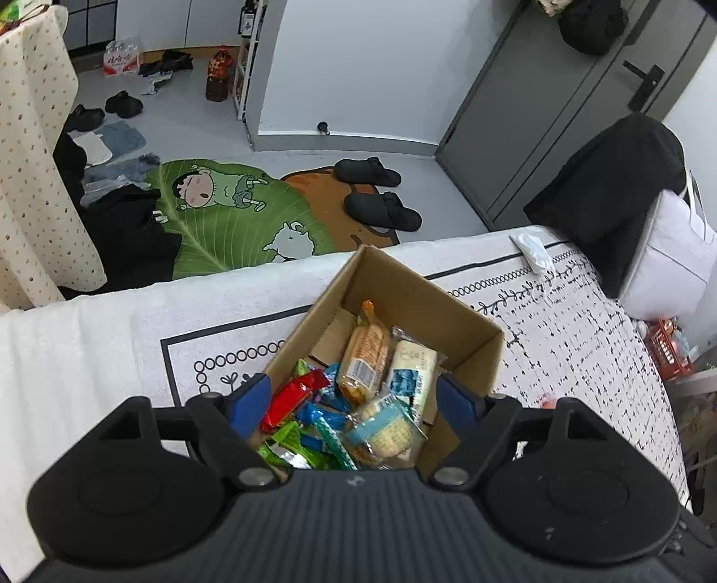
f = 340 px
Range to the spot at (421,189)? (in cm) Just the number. 138.5
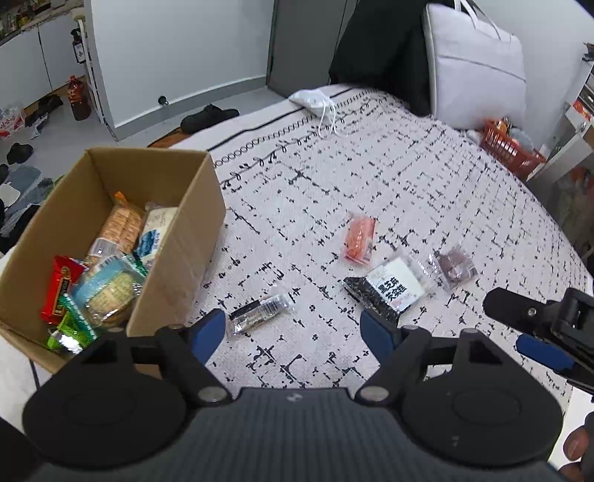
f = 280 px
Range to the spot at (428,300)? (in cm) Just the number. 26.5
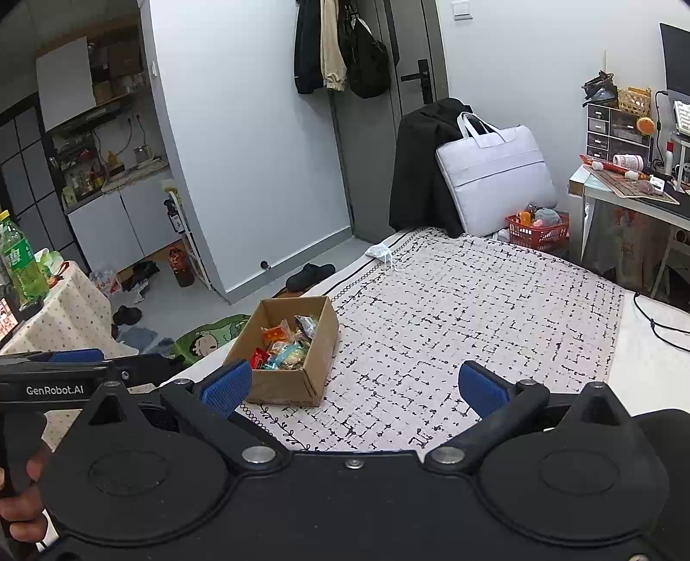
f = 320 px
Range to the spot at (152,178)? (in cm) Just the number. 213.8
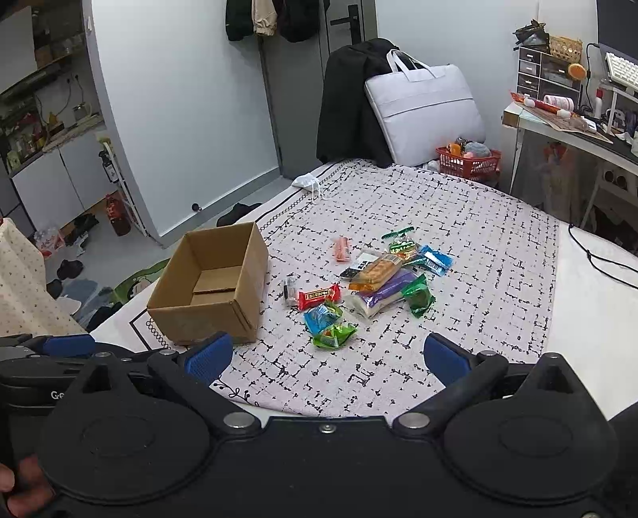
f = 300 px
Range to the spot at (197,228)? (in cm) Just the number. 160.7
